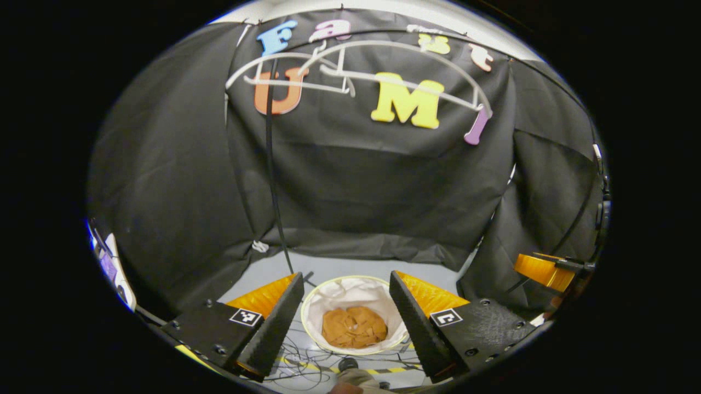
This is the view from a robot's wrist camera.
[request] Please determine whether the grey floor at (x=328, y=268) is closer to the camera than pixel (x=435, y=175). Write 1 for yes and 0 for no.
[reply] 0
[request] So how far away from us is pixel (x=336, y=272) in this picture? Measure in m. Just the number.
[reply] 1.014
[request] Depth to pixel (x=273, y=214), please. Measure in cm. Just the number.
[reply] 99.8
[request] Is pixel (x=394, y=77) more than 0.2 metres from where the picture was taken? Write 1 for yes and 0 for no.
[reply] 1
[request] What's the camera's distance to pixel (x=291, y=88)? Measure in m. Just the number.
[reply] 0.604
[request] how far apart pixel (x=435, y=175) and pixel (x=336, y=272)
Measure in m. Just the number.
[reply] 0.868
